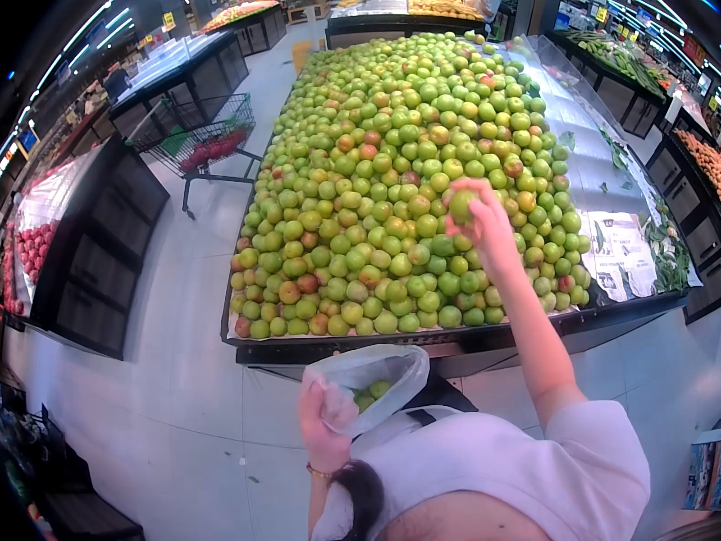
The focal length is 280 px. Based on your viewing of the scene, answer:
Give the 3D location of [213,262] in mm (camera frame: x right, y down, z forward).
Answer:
(-956, -57, 1624)

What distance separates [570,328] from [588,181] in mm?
418

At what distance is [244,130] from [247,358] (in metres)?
1.491

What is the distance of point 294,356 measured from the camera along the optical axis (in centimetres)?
58.9

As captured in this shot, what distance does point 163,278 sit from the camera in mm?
1642

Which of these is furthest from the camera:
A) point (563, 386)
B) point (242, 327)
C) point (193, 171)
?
point (193, 171)

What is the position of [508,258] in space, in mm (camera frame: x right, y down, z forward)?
(167, -15, 282)

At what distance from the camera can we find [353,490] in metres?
0.200

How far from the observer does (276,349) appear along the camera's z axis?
579 mm

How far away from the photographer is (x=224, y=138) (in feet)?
4.590

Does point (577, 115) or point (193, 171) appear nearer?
point (577, 115)

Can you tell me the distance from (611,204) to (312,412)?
3.028 feet

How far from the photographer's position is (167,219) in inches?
73.38

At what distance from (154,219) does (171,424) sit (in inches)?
60.62

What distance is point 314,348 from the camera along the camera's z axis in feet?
1.933

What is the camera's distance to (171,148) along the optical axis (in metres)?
1.356

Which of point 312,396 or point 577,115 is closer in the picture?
point 312,396

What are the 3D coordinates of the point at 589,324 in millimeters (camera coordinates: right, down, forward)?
(575, 133, 512)

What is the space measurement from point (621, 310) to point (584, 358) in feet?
3.396

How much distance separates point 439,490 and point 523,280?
0.805ft

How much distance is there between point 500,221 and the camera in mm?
284

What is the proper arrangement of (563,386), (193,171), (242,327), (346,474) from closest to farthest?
(346,474) → (563,386) → (242,327) → (193,171)
